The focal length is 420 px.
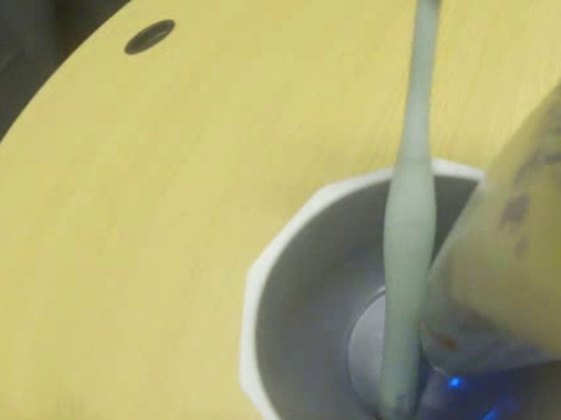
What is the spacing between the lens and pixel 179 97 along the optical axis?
0.28 m

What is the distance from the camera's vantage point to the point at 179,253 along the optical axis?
21.7cm

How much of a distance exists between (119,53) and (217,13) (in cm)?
10.8

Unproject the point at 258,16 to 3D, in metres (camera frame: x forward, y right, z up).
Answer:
(0.307, -0.033, 0.180)

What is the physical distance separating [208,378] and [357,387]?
0.250 feet

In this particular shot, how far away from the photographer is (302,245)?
0.10 metres

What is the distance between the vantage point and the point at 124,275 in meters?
0.23

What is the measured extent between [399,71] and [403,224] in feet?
0.58

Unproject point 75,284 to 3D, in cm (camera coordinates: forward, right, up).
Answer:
(23.9, -13.7, -4.5)

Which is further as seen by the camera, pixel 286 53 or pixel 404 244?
pixel 286 53

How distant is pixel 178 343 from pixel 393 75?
20.4 cm

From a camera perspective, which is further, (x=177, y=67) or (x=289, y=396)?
(x=177, y=67)

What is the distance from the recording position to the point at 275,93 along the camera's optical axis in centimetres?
25.0

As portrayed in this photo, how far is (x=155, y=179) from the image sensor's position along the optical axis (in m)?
0.25

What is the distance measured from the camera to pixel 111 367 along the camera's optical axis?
20.4cm

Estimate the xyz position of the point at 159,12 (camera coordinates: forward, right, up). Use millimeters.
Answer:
(382, -152, 238)

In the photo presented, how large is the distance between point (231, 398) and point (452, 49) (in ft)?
0.83

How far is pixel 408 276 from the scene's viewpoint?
92mm

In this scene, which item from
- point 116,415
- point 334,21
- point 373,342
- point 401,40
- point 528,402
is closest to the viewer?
point 528,402

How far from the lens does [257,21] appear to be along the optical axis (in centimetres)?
30.3

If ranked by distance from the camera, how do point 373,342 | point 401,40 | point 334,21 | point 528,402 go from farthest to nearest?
point 334,21 > point 401,40 > point 373,342 > point 528,402

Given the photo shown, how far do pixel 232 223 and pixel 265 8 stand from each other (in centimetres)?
22.2

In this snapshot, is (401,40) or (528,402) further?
(401,40)
